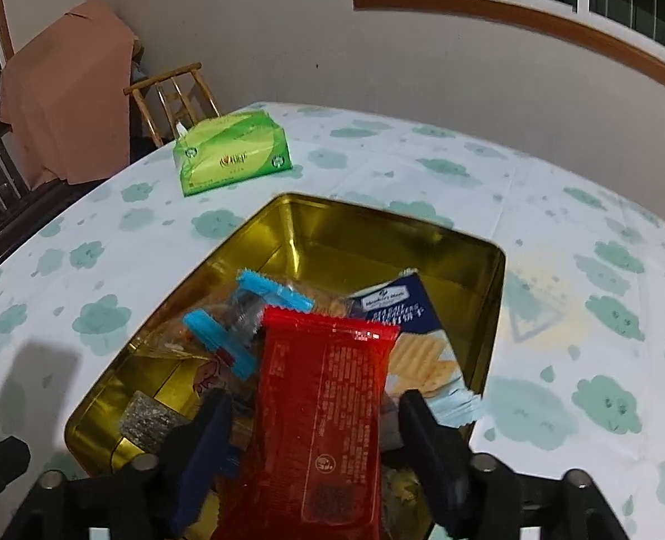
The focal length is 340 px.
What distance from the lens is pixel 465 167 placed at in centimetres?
39.9

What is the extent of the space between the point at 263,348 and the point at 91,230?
1.147 feet

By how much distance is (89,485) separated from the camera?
56mm

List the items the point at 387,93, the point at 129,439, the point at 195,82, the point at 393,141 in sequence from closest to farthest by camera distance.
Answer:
the point at 129,439, the point at 393,141, the point at 387,93, the point at 195,82

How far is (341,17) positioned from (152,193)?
1.070m

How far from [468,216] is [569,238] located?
0.374ft

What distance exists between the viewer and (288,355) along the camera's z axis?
136 mm

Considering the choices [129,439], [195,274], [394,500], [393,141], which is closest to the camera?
[394,500]

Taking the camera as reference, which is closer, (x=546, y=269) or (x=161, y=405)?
(x=161, y=405)

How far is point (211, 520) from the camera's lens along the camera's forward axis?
0.134 metres

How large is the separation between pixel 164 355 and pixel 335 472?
11.2cm

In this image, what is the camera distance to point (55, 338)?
0.228m

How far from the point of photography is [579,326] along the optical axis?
0.214 meters

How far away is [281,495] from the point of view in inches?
3.75

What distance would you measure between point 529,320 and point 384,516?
0.592 feet

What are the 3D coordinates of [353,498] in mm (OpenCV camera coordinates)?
(8, 76, 97)

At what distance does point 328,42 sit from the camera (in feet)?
3.631

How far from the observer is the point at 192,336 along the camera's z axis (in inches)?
6.28

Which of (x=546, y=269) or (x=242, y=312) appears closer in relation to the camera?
(x=242, y=312)

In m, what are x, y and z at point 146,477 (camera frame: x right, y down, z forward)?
(-0.042, 0.047, 0.059)

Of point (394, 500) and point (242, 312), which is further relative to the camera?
point (242, 312)

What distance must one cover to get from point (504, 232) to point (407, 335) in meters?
0.190

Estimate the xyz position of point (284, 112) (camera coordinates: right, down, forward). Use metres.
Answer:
(-0.086, -0.299, 0.594)
